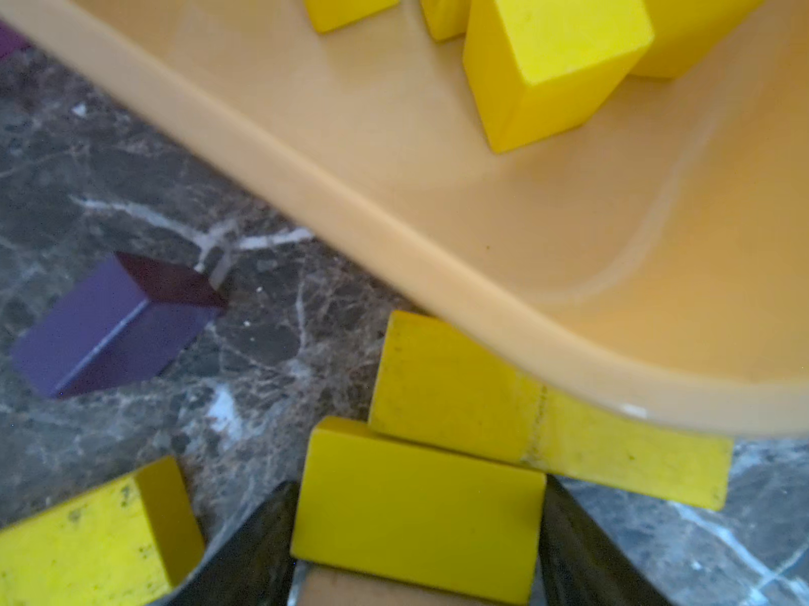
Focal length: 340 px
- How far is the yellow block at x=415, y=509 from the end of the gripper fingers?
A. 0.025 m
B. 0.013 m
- B.
